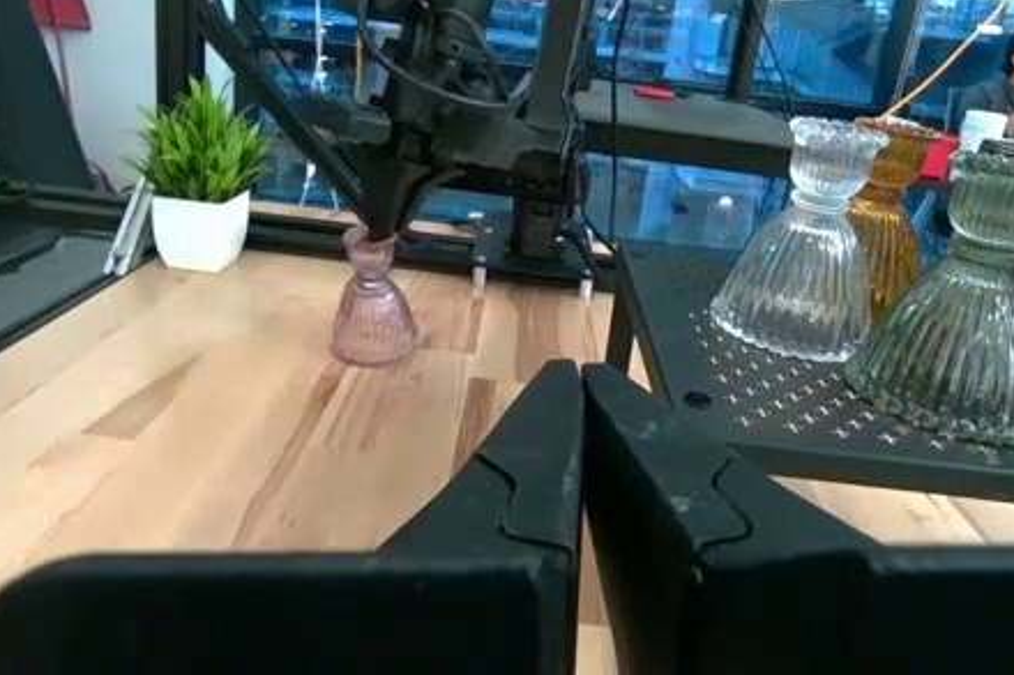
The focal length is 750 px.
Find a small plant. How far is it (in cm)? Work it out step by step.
Location: (199, 167)
Opposite edges: (155, 111), (242, 192)
Span in pixels = √((242 - 155)² + (192 - 111)²) = 119 px
Real span ≈ 10.4 cm
Depth = focal length · real span / span in pixels = 750 · 10.4 / 119 = 65.5 cm
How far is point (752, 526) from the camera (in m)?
0.061
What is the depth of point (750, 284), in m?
0.320
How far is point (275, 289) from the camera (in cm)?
66.3
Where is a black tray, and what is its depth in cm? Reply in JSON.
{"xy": [773, 402], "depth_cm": 26.1}
